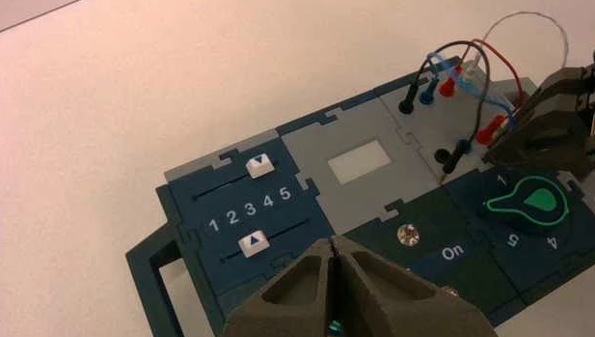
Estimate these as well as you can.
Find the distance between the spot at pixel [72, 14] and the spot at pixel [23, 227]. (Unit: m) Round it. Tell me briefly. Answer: Around 0.29 m.
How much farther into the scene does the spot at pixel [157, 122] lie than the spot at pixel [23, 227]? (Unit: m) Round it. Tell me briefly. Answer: Roughly 0.06 m farther from the camera.
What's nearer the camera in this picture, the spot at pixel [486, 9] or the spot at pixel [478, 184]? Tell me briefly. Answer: the spot at pixel [478, 184]
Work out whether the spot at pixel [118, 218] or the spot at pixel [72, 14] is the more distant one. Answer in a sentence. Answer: The more distant is the spot at pixel [72, 14].
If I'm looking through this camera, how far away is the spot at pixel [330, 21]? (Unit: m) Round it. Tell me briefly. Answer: Approximately 0.55 m.
